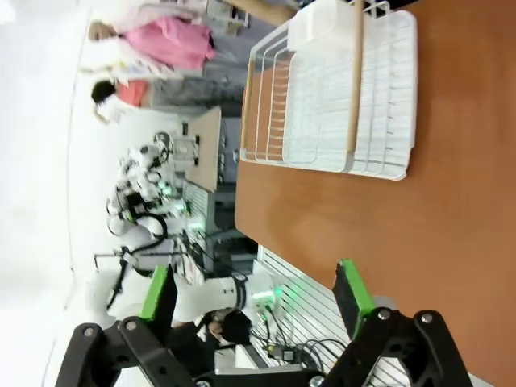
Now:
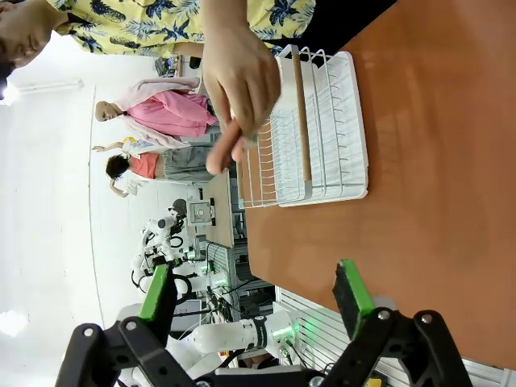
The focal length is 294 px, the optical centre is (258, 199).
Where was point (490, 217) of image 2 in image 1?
out of view
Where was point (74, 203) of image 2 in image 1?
[53, 125]
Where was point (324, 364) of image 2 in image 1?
[304, 338]
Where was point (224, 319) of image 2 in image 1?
[196, 265]
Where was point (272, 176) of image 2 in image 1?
[282, 128]
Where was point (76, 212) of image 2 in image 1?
[55, 135]
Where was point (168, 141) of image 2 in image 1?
[161, 70]
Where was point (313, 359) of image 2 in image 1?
[291, 330]
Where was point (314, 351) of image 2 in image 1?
[293, 321]
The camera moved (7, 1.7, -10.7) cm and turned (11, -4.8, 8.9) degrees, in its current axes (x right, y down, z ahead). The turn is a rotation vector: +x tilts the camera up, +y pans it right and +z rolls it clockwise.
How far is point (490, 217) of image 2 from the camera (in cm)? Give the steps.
Same point in image 1: out of view, so can't triangulate
Depth by eye ≈ 29.4 cm
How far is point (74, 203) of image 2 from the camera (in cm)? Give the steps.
Same point in image 1: (53, 125)
Lens distortion: too large to triangulate
Depth by eye ≈ 443.2 cm
